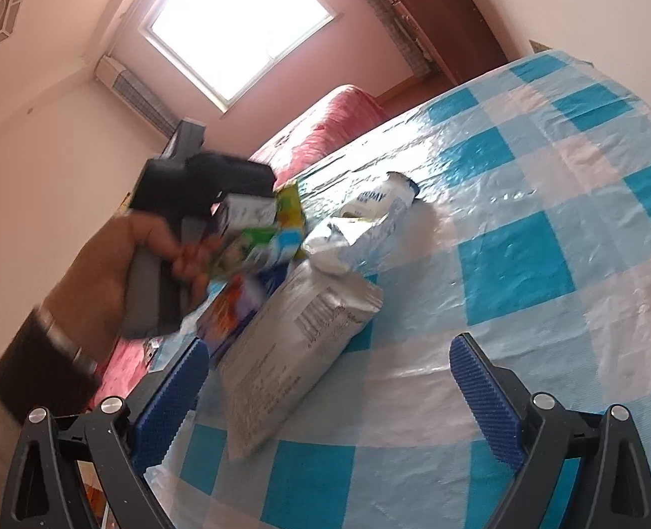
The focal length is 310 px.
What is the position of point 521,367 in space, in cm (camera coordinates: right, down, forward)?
(8.1, 4.4, 10.5)

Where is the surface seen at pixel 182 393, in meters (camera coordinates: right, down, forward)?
(-0.050, 0.045, 0.092)

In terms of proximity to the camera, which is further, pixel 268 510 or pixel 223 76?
pixel 223 76

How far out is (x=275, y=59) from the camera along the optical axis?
7.325 ft

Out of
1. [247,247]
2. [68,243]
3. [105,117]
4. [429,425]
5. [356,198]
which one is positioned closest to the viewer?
[429,425]

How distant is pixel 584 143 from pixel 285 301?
0.225 m

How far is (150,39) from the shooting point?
6.792 ft

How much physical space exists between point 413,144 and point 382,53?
7.850 ft

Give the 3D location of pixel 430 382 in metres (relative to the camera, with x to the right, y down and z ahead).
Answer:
(0.048, 0.055, 0.131)

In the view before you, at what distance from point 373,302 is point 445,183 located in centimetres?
10.8

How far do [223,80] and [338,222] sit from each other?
10.062ft

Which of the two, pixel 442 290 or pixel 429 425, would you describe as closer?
pixel 429 425

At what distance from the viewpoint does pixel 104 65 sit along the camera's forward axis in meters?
2.108

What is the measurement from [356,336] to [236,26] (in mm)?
2989

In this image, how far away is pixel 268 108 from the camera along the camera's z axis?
2560 millimetres

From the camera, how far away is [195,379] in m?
0.103

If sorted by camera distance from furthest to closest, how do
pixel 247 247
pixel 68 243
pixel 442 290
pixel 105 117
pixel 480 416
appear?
pixel 105 117 > pixel 68 243 > pixel 247 247 > pixel 442 290 > pixel 480 416

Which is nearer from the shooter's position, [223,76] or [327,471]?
[327,471]

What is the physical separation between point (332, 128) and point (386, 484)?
1.159 meters

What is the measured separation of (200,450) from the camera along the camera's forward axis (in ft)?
0.664

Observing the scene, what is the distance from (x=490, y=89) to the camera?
9.65 inches

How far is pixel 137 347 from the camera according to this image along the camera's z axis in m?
1.062

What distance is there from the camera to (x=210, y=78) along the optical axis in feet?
8.182
